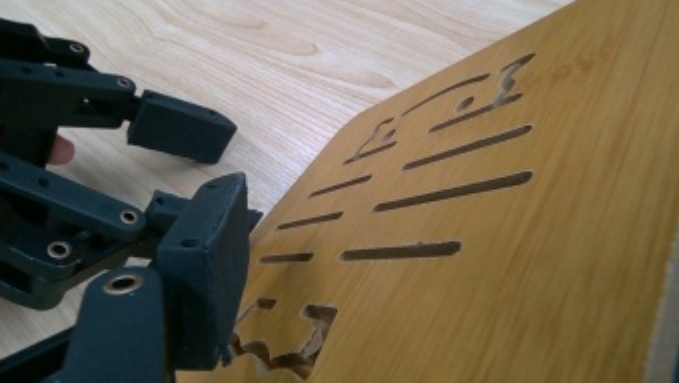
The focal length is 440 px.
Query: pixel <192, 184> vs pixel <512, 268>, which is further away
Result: It's pixel <192, 184>.
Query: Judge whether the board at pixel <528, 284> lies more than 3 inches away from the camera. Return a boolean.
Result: False
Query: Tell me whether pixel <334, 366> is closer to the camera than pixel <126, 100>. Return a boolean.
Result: True
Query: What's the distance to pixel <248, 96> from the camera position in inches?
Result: It's roughly 8.7 inches from the lens.
